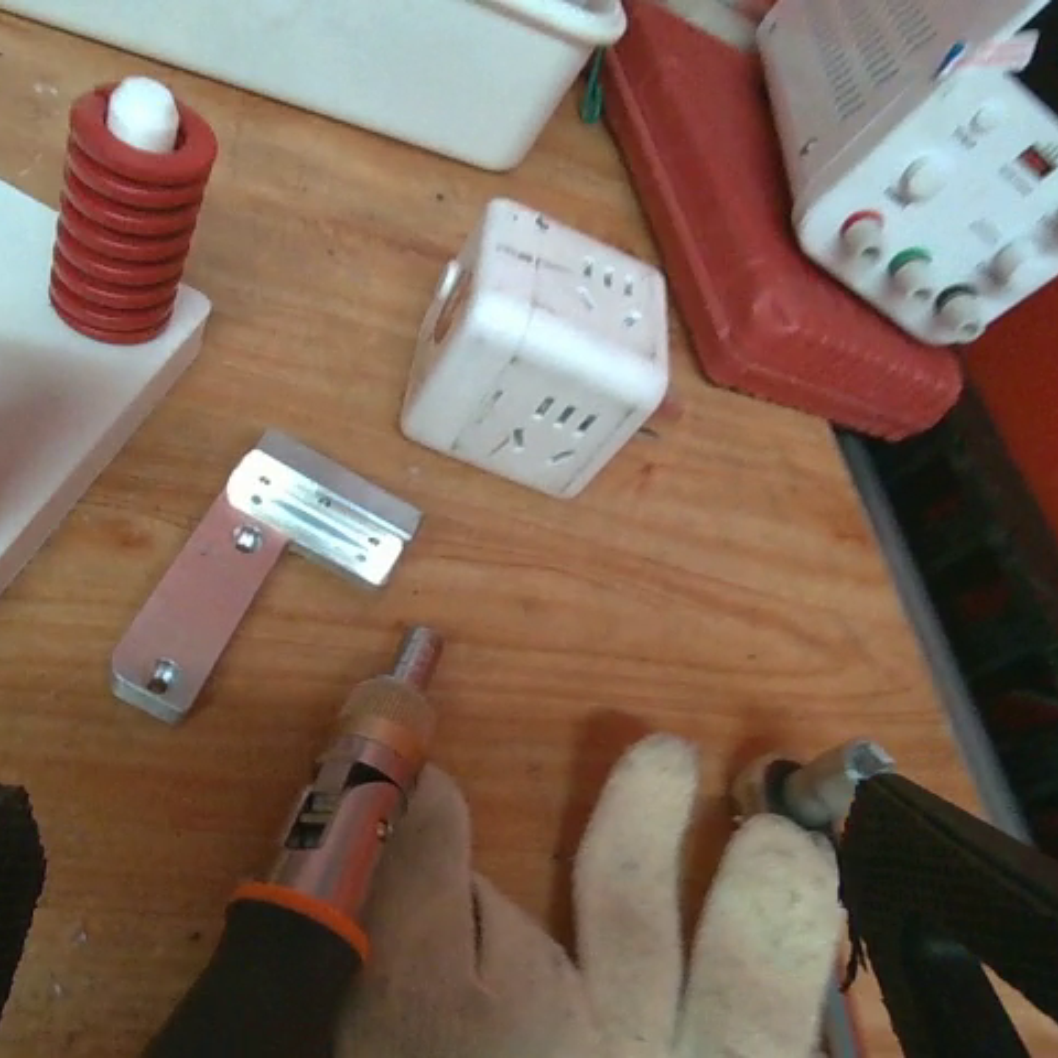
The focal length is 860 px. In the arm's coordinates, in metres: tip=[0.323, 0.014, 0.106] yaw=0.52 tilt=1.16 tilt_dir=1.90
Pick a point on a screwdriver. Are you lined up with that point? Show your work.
Screwdriver: pixel (265, 1001)
Going straight down, the gripper lands at: (285, 935)
Offset right in the image ~ -0.001 m
Offset up in the image ~ -0.011 m
Image right, in the arm's axes = (cos(yaw), sin(yaw)) = (cos(0.52), sin(0.52)) = (0.868, 0.497)
Image up, in the arm's axes = (-sin(yaw), cos(yaw)) = (-0.497, 0.868)
Move = offset right * image right + offset up * image up = -0.001 * (0.868, 0.497) + (-0.011) * (-0.497, 0.868) = (0.005, -0.010) m
Goal = tip + move = (0.323, 0.014) + (0.005, -0.010) = (0.328, 0.004) m
Length of the move = sqrt(0.005**2 + (-0.010)**2) = 0.011 m
Lined up (within 0.02 m)? 0.011 < 0.02, so yes
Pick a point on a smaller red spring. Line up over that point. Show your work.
Smaller red spring: pixel (133, 199)
Going straight down, the gripper lands at: (285, 935)
Offset right in the image ~ -0.058 m
Offset up in the image ~ 0.126 m
Image right, in the arm's axes = (cos(yaw), sin(yaw)) = (cos(0.52), sin(0.52)) = (0.868, 0.497)
Image up, in the arm's axes = (-sin(yaw), cos(yaw)) = (-0.497, 0.868)
Move = offset right * image right + offset up * image up = -0.058 * (0.868, 0.497) + 0.126 * (-0.497, 0.868) = (-0.113, 0.081) m
Goal = tip + move = (0.323, 0.014) + (-0.113, 0.081) = (0.210, 0.095) m
Length of the move = sqrt((-0.113)**2 + 0.081**2) = 0.139 m
Lined up to begin with (within 0.02 m)? 0.139 >= 0.02, so no
